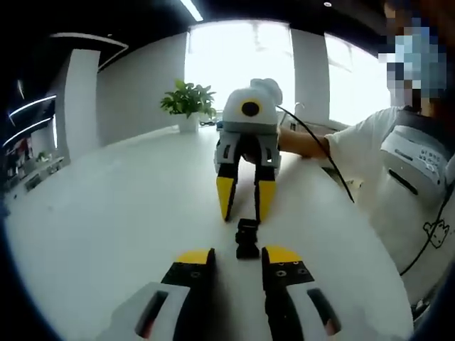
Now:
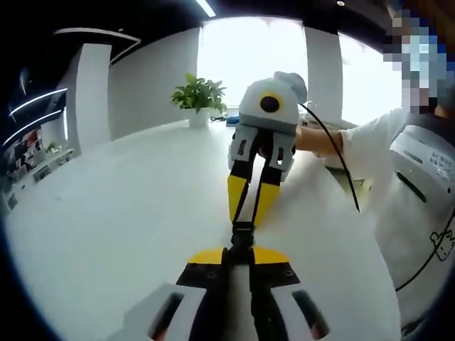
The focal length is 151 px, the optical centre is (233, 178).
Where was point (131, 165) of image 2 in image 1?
[124, 170]
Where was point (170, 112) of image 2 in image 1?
[160, 118]
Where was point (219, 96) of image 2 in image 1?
[208, 101]
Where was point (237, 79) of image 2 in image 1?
[225, 83]
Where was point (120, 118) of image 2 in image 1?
[109, 126]
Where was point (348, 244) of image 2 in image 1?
[348, 235]
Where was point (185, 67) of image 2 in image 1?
[174, 73]
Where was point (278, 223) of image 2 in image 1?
[278, 219]
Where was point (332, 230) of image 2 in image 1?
[330, 223]
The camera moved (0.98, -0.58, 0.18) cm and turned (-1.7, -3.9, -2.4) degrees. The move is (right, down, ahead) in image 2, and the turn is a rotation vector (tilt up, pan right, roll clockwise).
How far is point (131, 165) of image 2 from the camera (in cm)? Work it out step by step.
Match in image 1: (124, 170)
Lens distortion: too large to triangulate
Depth ≈ 31.6 cm
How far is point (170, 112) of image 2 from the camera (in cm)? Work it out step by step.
Match in image 1: (160, 118)
Lens distortion: too large to triangulate
Depth ≈ 229.0 cm
